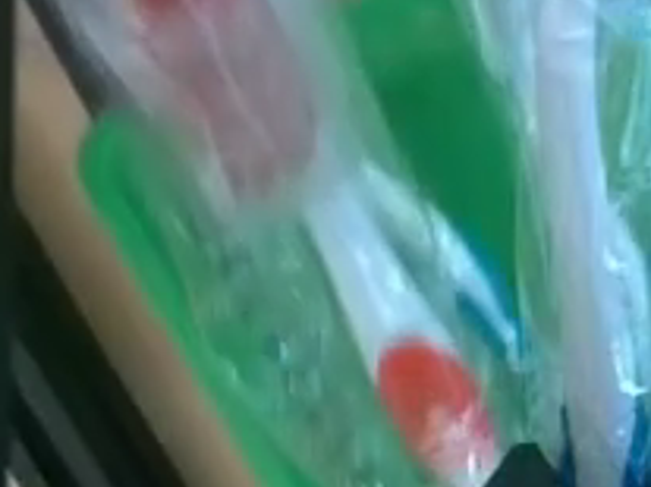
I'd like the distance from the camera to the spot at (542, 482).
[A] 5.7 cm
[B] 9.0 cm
[B] 9.0 cm
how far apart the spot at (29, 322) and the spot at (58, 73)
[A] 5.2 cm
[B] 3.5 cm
[A] 5.2 cm
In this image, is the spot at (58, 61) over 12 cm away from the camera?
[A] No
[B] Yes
[B] Yes
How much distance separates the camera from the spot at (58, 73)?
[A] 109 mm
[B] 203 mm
[B] 203 mm
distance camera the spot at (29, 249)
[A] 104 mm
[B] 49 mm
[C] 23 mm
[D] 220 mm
[D] 220 mm
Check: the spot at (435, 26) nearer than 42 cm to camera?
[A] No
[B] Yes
[B] Yes
